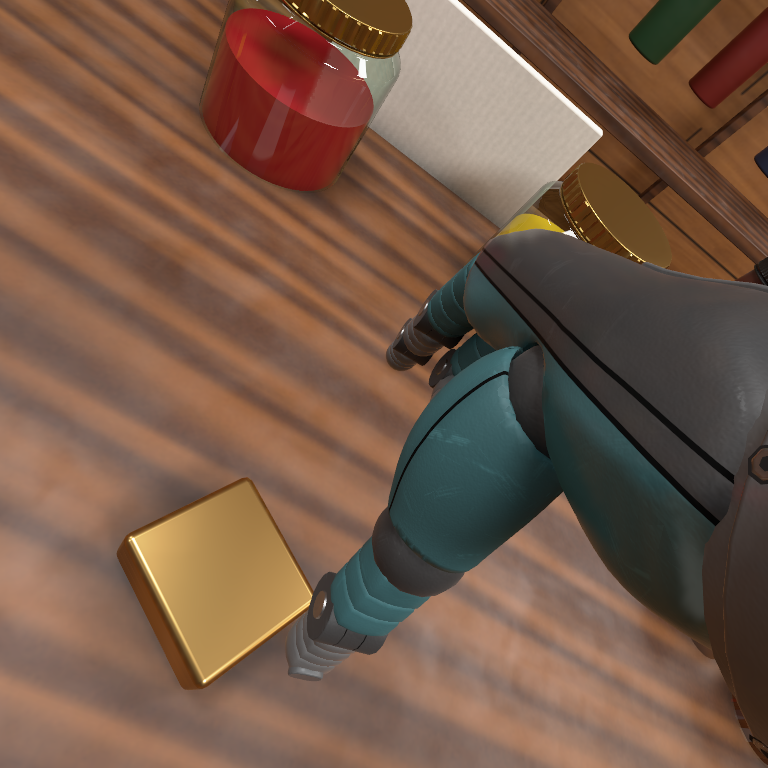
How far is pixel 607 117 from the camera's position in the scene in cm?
112.7

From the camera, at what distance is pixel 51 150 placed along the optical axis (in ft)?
1.325

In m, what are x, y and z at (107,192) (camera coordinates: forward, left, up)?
(0.413, 0.223, 0.155)

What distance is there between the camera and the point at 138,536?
275 mm

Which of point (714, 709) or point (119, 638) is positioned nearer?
point (119, 638)

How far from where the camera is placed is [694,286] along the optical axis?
74 millimetres

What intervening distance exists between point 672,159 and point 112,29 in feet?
3.939

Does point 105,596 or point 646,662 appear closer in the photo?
point 105,596

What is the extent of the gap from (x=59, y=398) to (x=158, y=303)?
0.103 m

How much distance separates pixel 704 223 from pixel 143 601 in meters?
2.353

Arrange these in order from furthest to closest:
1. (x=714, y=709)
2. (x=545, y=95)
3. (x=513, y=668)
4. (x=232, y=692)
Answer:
(x=545, y=95)
(x=714, y=709)
(x=513, y=668)
(x=232, y=692)

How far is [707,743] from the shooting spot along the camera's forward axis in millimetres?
475

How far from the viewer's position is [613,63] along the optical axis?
5.627 feet

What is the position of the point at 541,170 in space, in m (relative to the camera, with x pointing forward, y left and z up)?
(0.651, -0.200, 0.272)

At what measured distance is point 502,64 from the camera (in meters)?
0.576

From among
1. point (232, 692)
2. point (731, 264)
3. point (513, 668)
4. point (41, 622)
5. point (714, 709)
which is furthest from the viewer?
point (731, 264)

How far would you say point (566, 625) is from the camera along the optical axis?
1.485ft

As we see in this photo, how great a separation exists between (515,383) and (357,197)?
541 mm

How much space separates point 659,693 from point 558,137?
603 millimetres

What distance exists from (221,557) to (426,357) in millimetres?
179

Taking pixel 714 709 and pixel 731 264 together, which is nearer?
pixel 714 709

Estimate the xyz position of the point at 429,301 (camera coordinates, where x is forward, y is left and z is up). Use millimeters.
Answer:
(179, -16, 29)

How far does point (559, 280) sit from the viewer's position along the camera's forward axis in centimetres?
9.4
